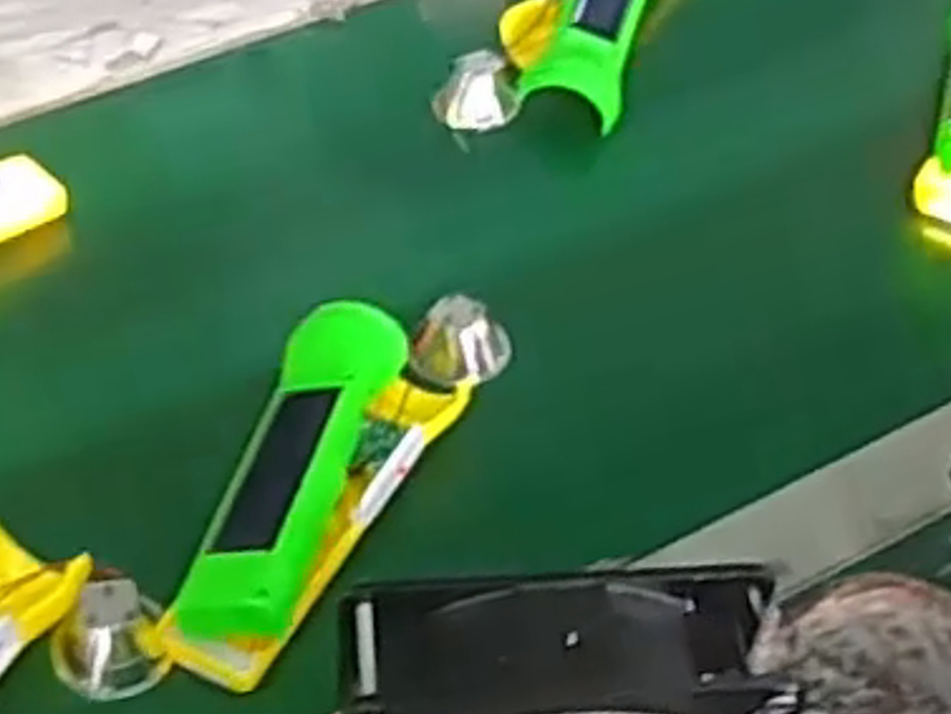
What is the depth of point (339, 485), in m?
0.515
